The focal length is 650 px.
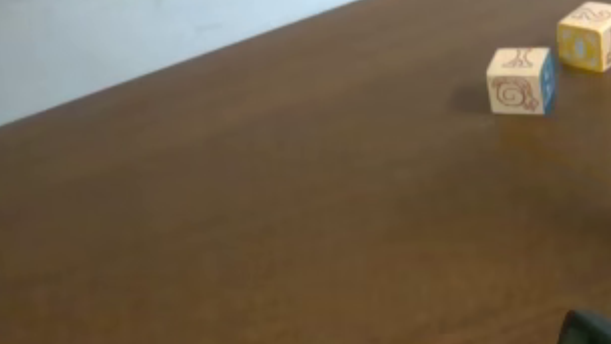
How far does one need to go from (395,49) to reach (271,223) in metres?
0.20

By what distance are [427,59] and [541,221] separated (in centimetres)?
19.1

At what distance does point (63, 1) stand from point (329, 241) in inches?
14.55

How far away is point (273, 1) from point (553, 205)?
0.35 m

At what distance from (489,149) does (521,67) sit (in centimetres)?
5.2

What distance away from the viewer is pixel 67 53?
599mm

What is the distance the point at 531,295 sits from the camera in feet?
0.98

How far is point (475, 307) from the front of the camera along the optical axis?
30.2 cm

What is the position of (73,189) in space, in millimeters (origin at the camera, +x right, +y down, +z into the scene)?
(-179, 13, 489)

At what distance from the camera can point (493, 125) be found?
15.87 inches

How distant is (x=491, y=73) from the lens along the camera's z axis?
1.294ft

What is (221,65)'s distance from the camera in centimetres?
58.7

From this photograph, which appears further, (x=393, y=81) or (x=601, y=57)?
(x=393, y=81)

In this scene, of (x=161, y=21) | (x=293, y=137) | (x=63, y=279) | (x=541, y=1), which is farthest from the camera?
(x=161, y=21)

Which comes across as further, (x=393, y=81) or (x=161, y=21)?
(x=161, y=21)

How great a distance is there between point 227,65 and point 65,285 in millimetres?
263

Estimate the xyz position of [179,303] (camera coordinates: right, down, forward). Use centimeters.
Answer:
(-6.9, 7.1, 35.6)

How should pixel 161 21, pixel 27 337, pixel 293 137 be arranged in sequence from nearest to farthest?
1. pixel 27 337
2. pixel 293 137
3. pixel 161 21

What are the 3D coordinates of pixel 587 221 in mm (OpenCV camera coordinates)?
(132, 22, 323)

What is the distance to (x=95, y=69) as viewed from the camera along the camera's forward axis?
61.3 centimetres

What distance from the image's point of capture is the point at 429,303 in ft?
1.02

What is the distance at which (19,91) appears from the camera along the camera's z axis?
614 mm

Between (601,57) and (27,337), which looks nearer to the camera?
(27,337)
